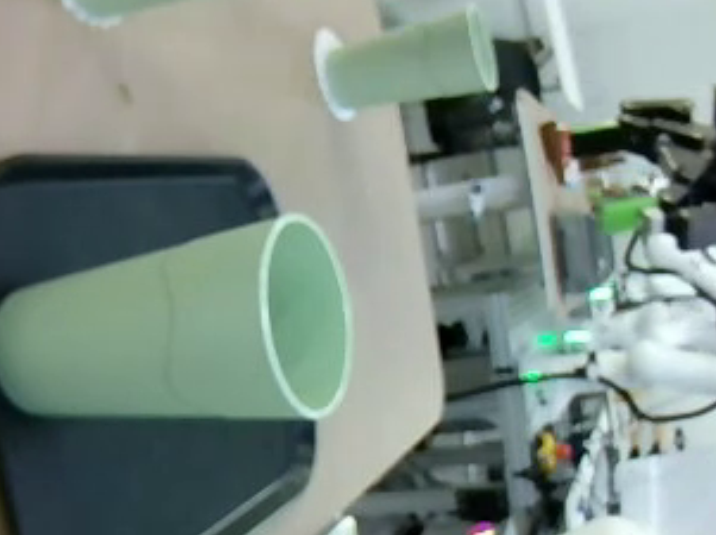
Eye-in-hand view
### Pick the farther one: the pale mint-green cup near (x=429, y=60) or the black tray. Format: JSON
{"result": "pale mint-green cup"}

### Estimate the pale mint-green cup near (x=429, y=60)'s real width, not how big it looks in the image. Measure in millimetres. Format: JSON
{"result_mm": 72}

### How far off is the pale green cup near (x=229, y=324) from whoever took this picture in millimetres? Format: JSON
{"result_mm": 332}

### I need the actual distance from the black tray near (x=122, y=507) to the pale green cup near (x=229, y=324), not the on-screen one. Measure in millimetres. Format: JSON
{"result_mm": 202}

